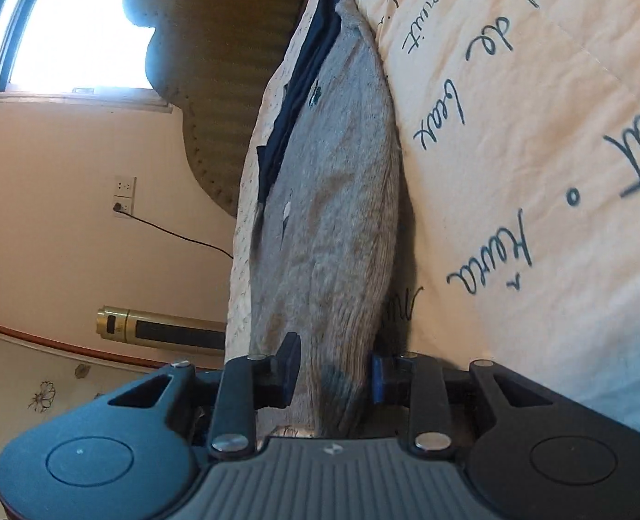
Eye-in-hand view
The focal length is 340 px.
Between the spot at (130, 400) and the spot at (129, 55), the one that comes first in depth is the spot at (130, 400).
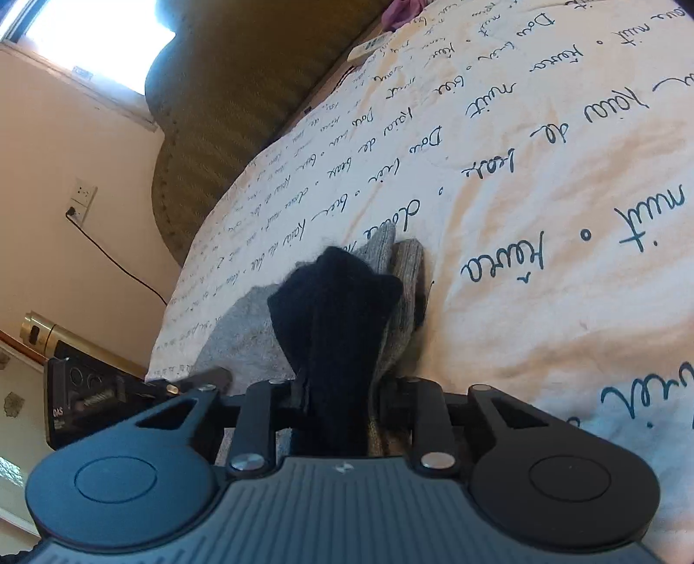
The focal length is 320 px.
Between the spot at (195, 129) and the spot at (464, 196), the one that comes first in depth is the spot at (464, 196).
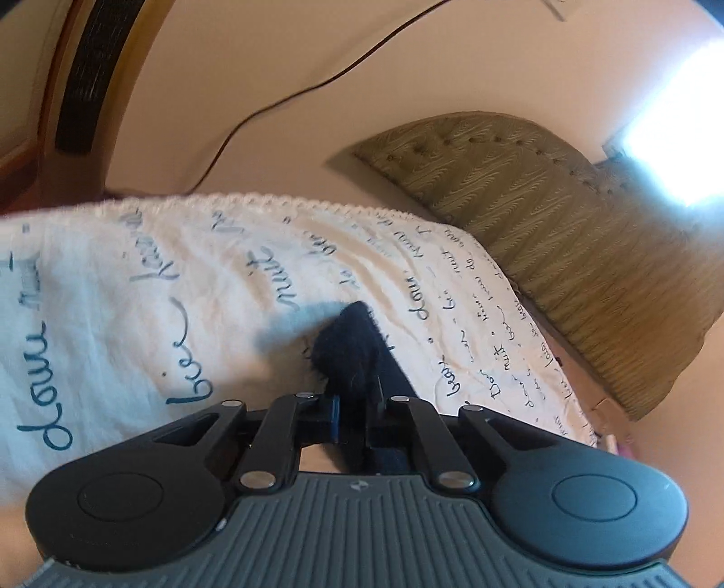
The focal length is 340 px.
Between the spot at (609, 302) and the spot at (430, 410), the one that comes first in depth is the spot at (430, 410).
